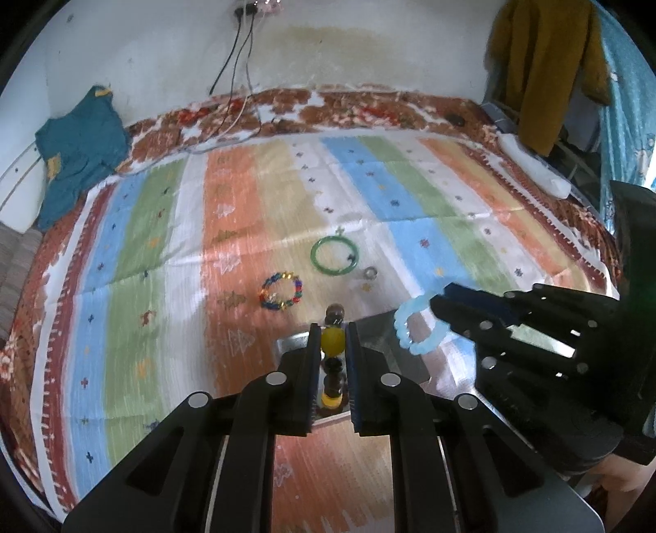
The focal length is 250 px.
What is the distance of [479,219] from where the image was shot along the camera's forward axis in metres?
0.503

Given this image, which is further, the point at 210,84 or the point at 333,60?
the point at 333,60

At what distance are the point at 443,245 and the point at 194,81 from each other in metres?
1.017

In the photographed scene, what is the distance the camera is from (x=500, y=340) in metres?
0.103

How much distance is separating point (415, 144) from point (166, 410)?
0.890m

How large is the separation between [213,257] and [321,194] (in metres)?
0.242

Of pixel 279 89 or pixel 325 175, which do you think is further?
pixel 279 89

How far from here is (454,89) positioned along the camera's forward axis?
91.8 centimetres

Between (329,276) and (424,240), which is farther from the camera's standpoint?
(424,240)

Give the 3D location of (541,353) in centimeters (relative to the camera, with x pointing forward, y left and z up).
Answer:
(8.2, -9.7, -3.8)

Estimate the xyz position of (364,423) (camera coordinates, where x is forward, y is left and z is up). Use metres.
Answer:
(0.061, -0.009, -0.043)

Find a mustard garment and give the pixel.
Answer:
(545, 62)

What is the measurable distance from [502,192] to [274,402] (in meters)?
0.812

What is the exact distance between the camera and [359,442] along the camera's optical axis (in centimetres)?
22.5

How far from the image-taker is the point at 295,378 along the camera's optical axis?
79mm

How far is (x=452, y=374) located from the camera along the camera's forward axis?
276 mm

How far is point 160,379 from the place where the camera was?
23.8cm

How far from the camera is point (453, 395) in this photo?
0.258m
